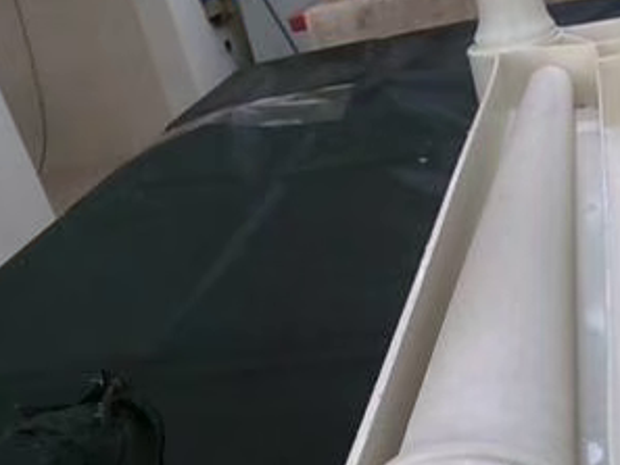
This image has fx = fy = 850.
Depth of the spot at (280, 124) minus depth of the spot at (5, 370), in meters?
by 0.234 m
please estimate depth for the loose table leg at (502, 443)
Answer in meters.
Close to 0.141 m.
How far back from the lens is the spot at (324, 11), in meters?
I'd say 1.097 m.
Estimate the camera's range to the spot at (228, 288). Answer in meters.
About 0.353 m from the camera.
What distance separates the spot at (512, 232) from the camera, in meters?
0.235 m from the camera.
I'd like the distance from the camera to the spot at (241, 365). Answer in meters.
Close to 0.289 m.
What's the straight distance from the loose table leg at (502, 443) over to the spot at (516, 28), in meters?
approx 0.366 m
